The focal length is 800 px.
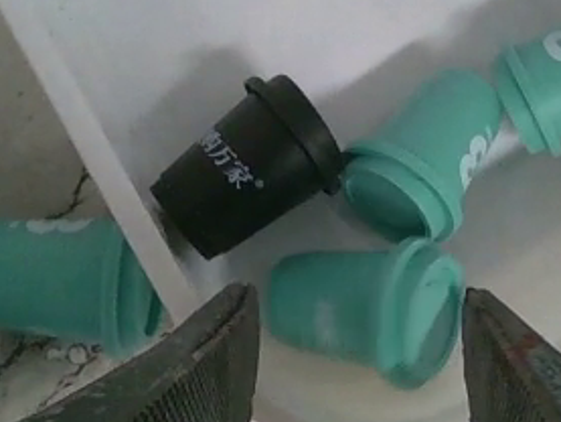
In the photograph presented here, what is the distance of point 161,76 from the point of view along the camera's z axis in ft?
0.728

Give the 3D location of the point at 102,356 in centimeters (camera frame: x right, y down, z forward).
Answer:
(-4.6, 3.8, 21.3)

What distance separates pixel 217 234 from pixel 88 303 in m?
0.034

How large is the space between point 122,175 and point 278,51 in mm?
89

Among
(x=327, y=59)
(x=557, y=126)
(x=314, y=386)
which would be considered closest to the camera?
(x=314, y=386)

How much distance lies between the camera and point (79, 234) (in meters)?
0.189

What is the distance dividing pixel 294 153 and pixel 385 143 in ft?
0.081

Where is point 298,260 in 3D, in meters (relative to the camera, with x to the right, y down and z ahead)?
(0.005, 0.013, 0.205)

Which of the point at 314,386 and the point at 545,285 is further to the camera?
the point at 545,285

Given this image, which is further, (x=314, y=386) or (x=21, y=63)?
(x=21, y=63)

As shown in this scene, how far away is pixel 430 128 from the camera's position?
20.2 centimetres

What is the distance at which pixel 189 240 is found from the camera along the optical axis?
0.196 m

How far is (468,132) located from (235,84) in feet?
0.219

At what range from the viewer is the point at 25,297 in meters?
0.187

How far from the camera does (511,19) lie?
0.796ft

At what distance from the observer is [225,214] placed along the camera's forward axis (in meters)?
0.193

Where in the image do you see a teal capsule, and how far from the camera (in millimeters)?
[365, 307], 186 millimeters

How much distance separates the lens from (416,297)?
0.602ft
